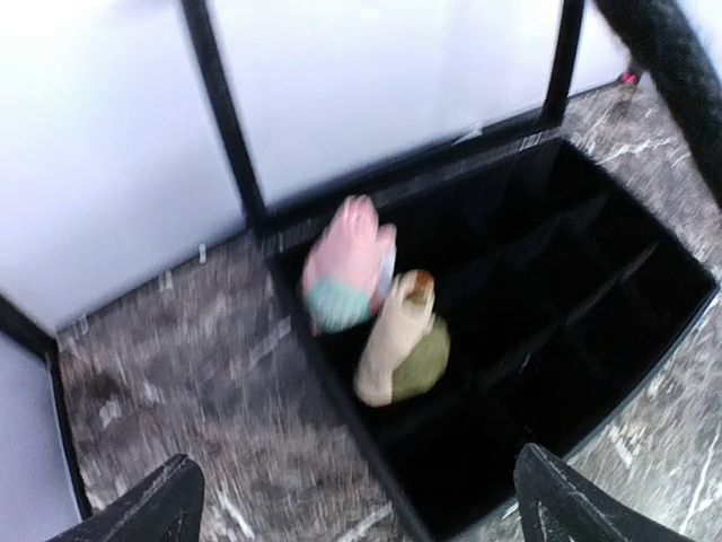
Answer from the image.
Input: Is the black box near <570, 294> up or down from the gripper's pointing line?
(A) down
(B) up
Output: (A) down
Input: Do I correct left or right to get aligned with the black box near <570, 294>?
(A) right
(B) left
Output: (A) right
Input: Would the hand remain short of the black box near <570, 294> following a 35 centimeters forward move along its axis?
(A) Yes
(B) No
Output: (B) No
